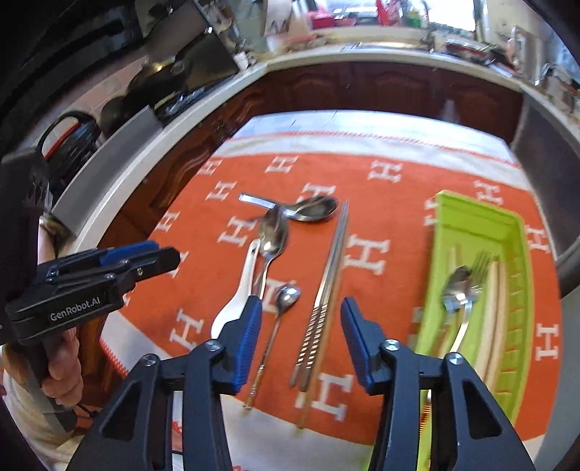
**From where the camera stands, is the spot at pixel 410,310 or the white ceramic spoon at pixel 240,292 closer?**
That would be the spot at pixel 410,310.

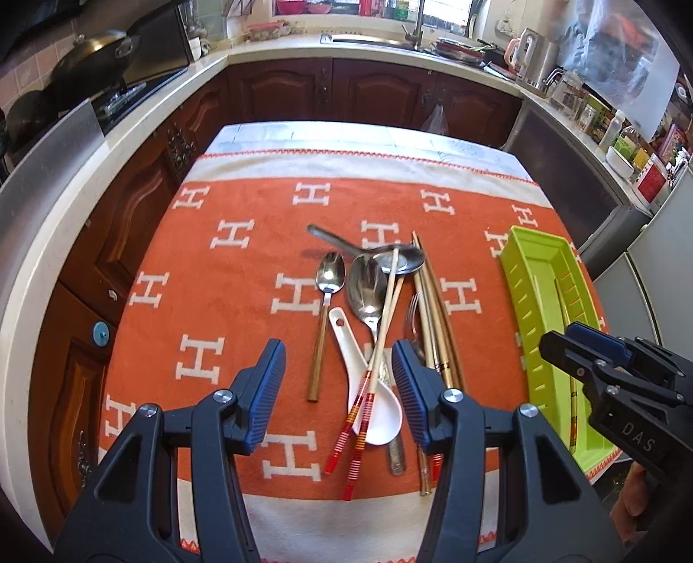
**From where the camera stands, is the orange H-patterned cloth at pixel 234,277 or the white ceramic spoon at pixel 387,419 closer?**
That would be the white ceramic spoon.

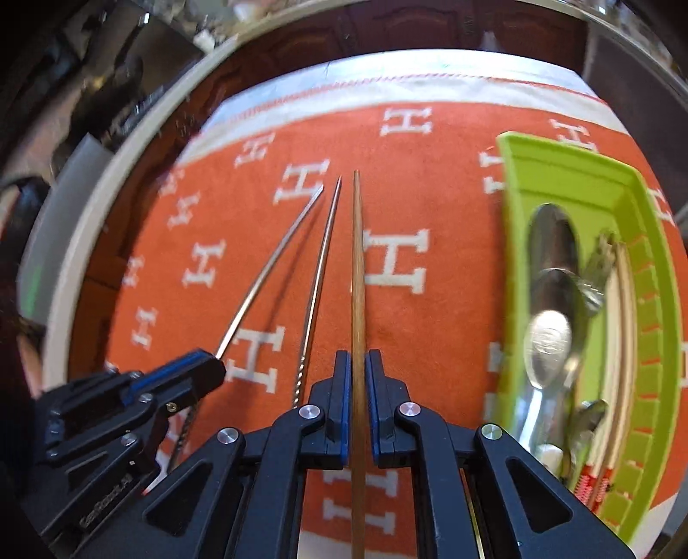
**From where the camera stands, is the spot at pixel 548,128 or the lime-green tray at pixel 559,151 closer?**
That would be the lime-green tray at pixel 559,151.

